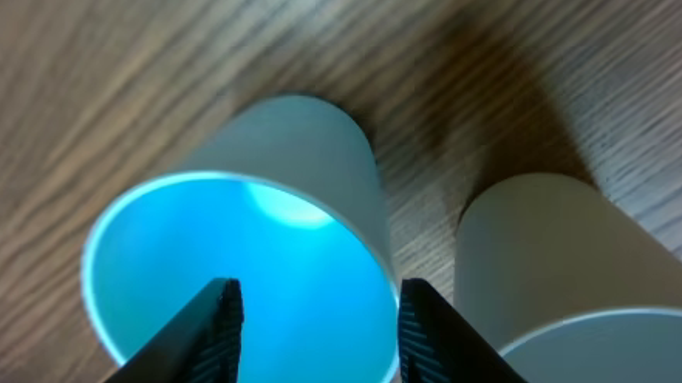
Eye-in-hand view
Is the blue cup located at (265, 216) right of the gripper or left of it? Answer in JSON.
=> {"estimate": "left"}
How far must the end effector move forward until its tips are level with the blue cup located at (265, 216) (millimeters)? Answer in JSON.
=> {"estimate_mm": 94}
